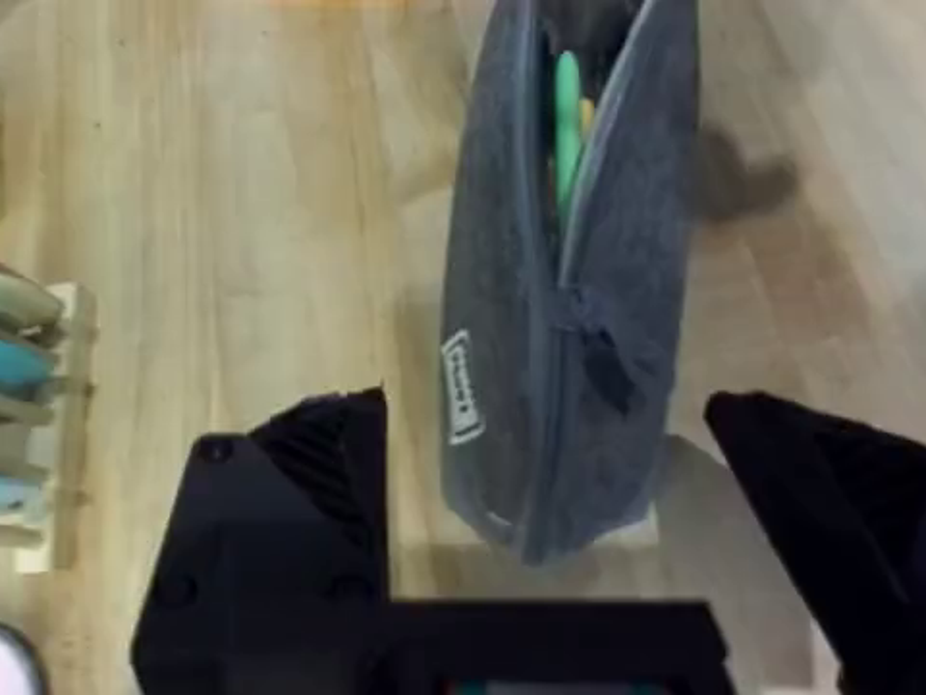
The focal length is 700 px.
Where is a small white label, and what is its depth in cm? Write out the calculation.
Position in the image: (460, 387)
Opposite edges: (456, 335), (467, 440)
Span in the image = √((467 − 456)² + (440 − 335)²) = 106 px
True span ≈ 3.7 cm
Depth = focal length × true span / span in the image = 700 × 3.7 / 106 = 24.4 cm
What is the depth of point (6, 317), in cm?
26.9
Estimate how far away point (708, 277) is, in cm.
28.6
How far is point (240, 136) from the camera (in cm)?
35.0
